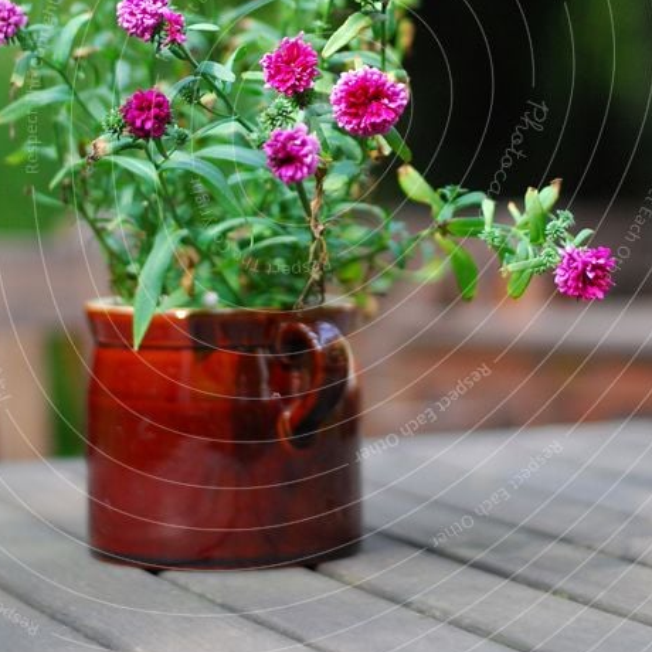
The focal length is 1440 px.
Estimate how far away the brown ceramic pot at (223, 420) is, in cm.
95.9
